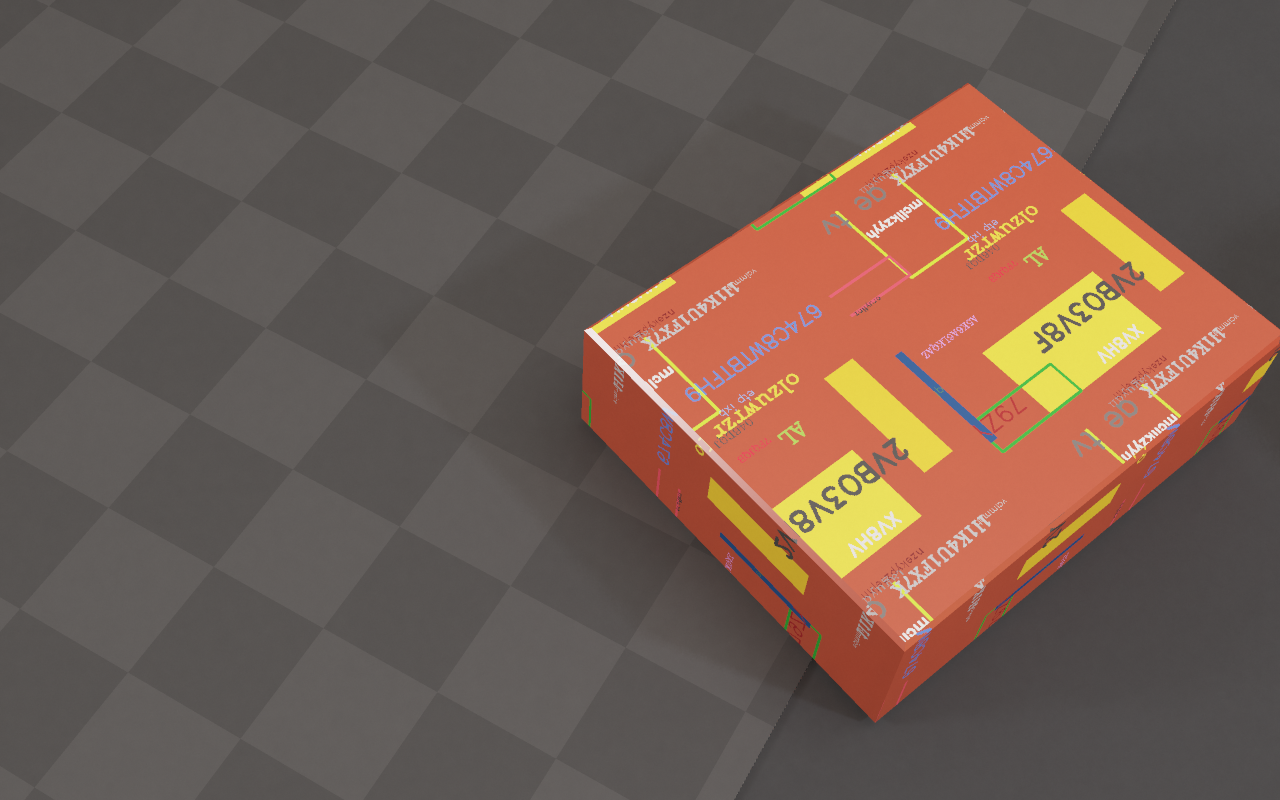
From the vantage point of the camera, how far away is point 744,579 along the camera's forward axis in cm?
26.5

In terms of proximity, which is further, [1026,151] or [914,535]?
[1026,151]

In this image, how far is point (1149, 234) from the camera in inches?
10.94

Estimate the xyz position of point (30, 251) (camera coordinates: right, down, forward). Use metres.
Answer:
(-0.111, -0.027, 0.299)

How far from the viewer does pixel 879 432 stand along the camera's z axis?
25.3 cm

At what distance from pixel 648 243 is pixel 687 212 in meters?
0.011

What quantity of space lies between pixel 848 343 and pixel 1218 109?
121 millimetres

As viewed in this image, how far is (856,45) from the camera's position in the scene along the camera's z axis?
1.110 ft

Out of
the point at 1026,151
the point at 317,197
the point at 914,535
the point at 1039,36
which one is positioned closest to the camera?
the point at 914,535

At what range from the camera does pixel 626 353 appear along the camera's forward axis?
0.259 m

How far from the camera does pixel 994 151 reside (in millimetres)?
287

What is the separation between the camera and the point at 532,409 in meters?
0.285

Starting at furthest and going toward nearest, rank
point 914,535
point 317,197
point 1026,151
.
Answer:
1. point 317,197
2. point 1026,151
3. point 914,535

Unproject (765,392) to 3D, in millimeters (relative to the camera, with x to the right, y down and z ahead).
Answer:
(20, -1, 256)

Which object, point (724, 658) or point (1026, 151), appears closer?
point (724, 658)

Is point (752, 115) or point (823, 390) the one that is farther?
point (752, 115)

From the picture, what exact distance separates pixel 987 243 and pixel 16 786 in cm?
17.5

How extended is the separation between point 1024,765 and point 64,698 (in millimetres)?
148

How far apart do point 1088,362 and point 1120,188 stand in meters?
0.072

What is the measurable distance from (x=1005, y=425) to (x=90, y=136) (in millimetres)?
181

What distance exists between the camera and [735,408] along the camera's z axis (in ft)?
0.834

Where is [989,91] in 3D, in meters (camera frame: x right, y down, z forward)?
(0.071, -0.062, 0.333)

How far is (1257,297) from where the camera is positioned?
30.7 centimetres
